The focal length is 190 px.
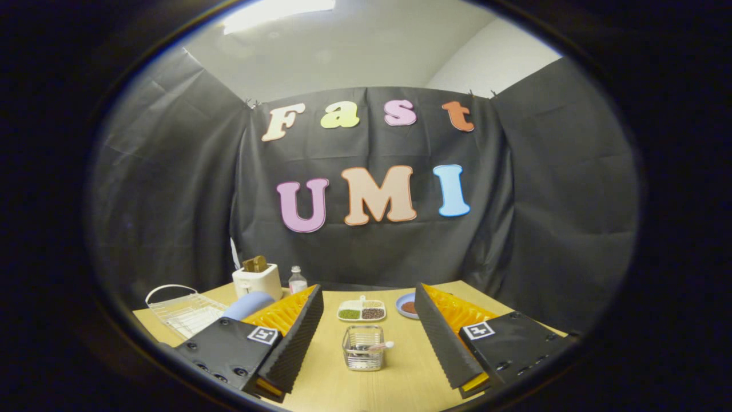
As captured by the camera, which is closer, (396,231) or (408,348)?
(408,348)

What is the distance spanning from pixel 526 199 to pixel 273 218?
4.408ft

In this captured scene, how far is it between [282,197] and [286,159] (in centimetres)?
24.5

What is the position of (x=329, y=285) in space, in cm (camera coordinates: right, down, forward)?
(-21.9, 43.3, 89.4)

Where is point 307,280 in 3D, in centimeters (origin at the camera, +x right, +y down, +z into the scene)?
(-34.1, 40.6, 89.6)

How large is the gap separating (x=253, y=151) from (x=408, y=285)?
1206 mm

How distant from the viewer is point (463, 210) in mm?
853

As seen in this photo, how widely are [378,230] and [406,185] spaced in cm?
28.8

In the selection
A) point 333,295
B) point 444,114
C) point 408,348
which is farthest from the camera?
point 444,114

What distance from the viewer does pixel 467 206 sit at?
85.5cm

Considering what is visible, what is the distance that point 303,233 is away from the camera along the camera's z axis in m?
0.913

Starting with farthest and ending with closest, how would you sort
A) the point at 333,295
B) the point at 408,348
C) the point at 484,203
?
1. the point at 484,203
2. the point at 333,295
3. the point at 408,348

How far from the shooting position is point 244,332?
0.050 metres

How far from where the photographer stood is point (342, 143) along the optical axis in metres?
0.939

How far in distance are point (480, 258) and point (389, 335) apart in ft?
2.153

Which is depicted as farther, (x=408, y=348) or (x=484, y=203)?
(x=484, y=203)

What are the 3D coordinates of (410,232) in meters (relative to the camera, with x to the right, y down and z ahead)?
(0.189, 0.106, 0.884)

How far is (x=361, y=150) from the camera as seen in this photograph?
931 millimetres

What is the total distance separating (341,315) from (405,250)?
1.601ft

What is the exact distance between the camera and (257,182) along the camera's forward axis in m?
0.896

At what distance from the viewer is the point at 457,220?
854mm

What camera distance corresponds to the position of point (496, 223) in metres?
0.810

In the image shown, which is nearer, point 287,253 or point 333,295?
point 333,295
